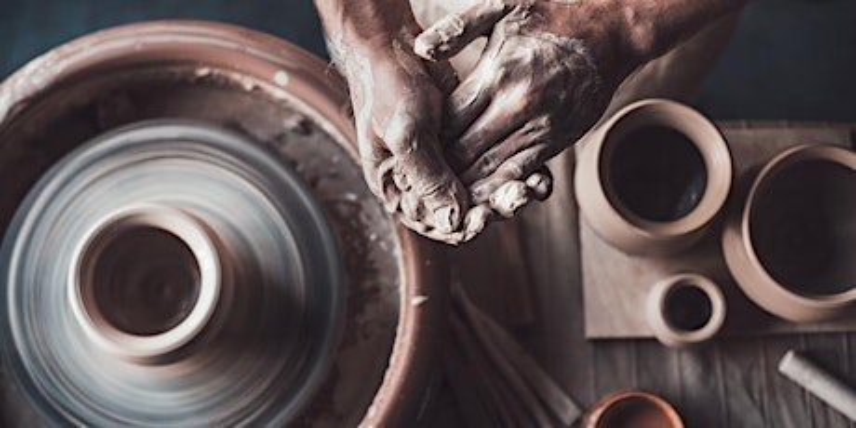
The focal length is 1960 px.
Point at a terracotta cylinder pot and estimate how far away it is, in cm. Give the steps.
Pixel: (654, 177)
Opposite edges: (594, 229), (713, 125)
Apparent size = √((713 − 594)² + (229 − 125)²) = 158 px
Physical size ≈ 12.5 cm
Depth = focal length × physical size ÷ apparent size = 1960 × 12.5 ÷ 158 = 155.1 cm
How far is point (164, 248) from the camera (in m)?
1.51
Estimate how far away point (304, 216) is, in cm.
152.4
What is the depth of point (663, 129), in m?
1.56
